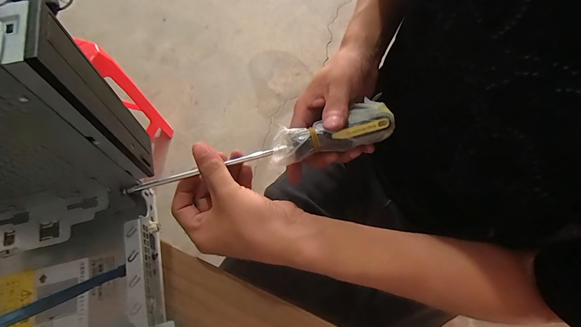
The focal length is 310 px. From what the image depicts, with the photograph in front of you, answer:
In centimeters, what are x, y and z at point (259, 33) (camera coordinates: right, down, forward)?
(-13.6, -57.3, 137.4)

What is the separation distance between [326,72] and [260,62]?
1071 mm

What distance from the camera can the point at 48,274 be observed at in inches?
10.99

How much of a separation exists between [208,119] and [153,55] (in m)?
0.362

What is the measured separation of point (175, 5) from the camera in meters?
1.391

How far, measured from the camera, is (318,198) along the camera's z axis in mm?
394

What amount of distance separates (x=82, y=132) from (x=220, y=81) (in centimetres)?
110.5

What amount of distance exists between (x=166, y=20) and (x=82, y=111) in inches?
54.53

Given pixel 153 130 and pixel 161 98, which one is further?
pixel 161 98

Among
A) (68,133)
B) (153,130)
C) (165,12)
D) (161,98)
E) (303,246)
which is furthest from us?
(165,12)

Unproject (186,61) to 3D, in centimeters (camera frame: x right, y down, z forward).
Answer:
(-42.9, -41.8, 128.5)

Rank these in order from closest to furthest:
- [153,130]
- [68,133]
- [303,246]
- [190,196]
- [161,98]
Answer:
[68,133] → [303,246] → [190,196] → [153,130] → [161,98]

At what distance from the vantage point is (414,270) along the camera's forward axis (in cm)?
26.8

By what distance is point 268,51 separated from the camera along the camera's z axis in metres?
1.338

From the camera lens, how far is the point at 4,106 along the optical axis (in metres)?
0.165

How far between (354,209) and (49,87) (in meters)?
0.320

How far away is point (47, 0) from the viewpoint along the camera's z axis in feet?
1.973

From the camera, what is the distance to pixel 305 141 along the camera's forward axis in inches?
11.54

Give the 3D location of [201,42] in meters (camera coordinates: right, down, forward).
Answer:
(-0.381, -0.518, 1.335)

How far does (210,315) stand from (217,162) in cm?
13.2

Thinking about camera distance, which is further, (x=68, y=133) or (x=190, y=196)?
(x=190, y=196)

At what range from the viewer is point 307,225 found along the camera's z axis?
0.268 metres

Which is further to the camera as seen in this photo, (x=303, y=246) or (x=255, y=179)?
(x=255, y=179)
